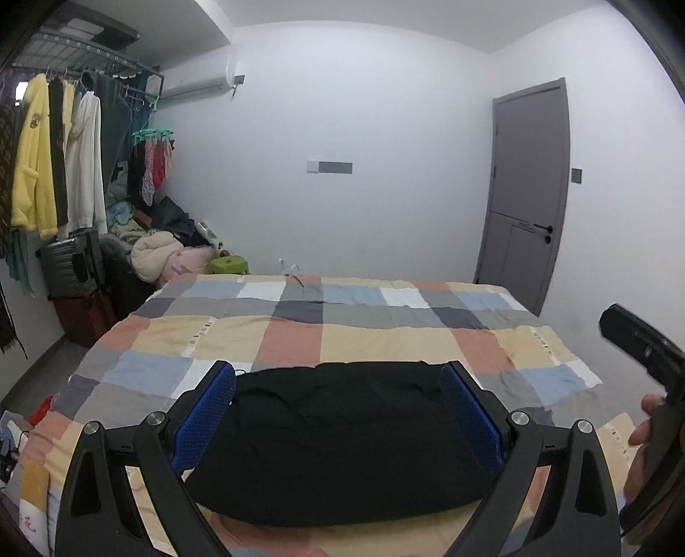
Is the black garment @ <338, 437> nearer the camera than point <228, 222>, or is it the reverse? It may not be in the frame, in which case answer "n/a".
black garment @ <338, 437>
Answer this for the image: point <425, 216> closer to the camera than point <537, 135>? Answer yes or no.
no
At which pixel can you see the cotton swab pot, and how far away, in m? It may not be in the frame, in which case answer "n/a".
n/a
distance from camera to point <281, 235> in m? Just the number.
2.08
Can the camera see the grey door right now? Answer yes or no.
yes
